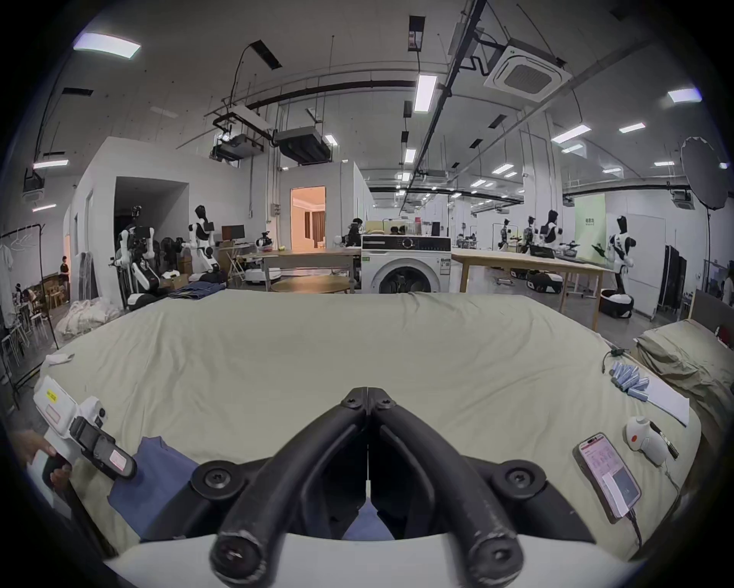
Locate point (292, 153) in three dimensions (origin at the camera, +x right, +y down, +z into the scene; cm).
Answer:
(-197.0, -371.9, 475.8)

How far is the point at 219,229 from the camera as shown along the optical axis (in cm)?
460.1

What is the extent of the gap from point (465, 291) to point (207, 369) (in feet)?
4.862

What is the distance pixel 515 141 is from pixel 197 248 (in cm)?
906.7

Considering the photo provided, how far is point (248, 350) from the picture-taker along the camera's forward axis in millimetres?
482

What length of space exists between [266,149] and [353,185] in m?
2.883

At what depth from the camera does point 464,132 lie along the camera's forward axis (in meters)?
6.249

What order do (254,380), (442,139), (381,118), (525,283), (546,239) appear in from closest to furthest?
(254,380)
(546,239)
(525,283)
(381,118)
(442,139)

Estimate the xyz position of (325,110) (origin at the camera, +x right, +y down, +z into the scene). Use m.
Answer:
(-1.298, -5.808, 5.215)

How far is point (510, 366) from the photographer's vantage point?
39.9 cm

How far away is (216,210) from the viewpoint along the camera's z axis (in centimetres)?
443.8

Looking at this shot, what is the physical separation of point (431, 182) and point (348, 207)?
3.624m

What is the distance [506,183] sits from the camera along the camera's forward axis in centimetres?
657.8

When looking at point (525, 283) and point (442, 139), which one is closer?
point (525, 283)

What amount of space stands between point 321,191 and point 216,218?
323.9 centimetres

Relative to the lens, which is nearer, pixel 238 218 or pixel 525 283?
pixel 525 283

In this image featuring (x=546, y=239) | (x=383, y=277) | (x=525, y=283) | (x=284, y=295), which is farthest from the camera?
(x=525, y=283)

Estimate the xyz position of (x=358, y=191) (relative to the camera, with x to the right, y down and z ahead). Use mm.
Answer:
(-282, -3290, 6458)

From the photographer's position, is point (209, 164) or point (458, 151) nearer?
point (209, 164)

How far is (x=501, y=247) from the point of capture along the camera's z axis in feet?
18.132

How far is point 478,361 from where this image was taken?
1.425 ft

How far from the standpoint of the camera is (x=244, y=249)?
4.753 meters

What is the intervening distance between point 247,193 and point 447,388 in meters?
6.908
